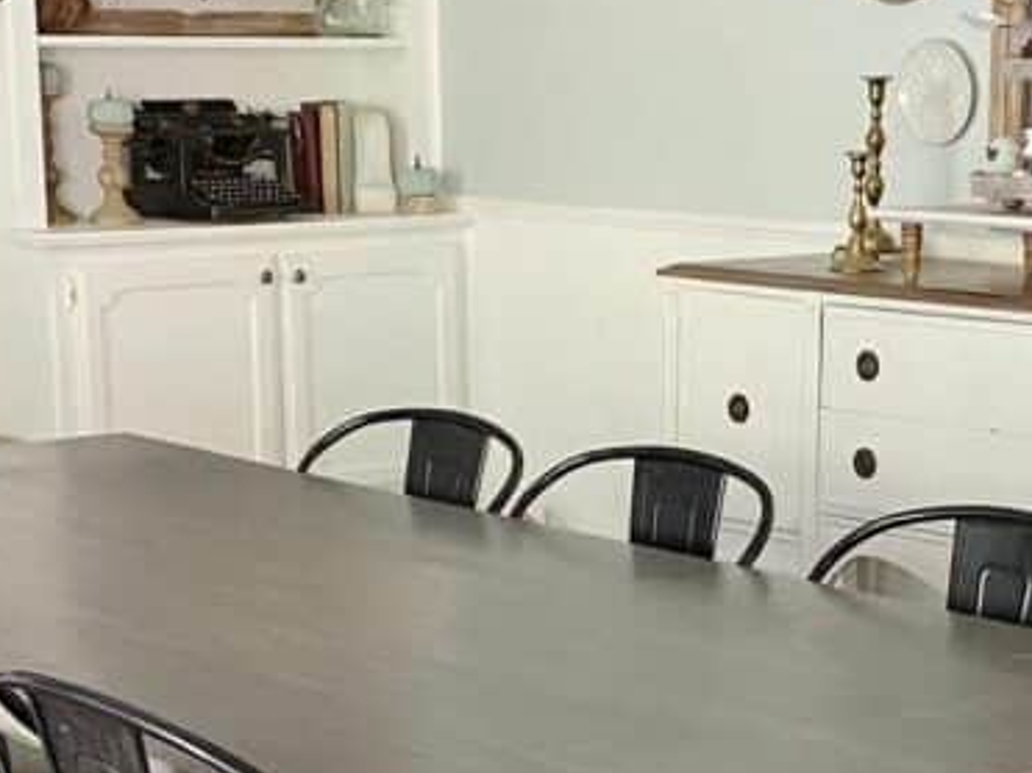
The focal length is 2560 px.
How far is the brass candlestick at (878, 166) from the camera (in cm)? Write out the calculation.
Edges: (875, 74), (879, 259)
Physical span: about 33.9 cm
Apparent span = sqrt((879 - 875)^2 + (259 - 74)^2) = 185 px
Depth = focal length * physical span / apparent span = 2560 * 33.9 / 185 = 469.1 cm
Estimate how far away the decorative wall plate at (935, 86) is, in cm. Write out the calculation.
Edges: (935, 38), (935, 148)
Physical span: about 21.4 cm
Apparent span = 148 - 38 = 110 px
Depth = focal length * physical span / apparent span = 2560 * 21.4 / 110 = 498.0 cm
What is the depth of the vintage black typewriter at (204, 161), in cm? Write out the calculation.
Edges: (126, 164), (301, 164)
Physical span: about 39.5 cm
Apparent span = 301 - 126 = 175 px
Depth = focal length * physical span / apparent span = 2560 * 39.5 / 175 = 577.8 cm
